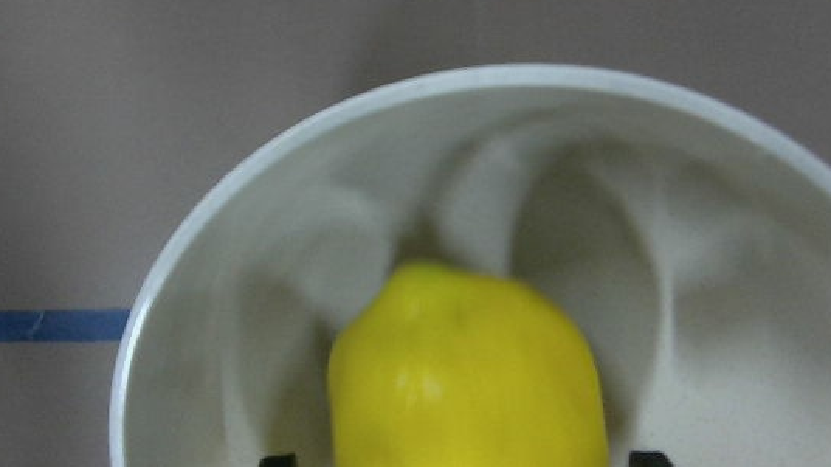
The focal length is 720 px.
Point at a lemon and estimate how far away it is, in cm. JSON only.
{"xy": [472, 446], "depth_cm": 13.7}
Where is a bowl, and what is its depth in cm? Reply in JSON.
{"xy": [726, 275], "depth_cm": 17.9}
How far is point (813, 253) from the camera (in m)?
0.146
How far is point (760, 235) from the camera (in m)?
0.165
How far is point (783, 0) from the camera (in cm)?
16.9
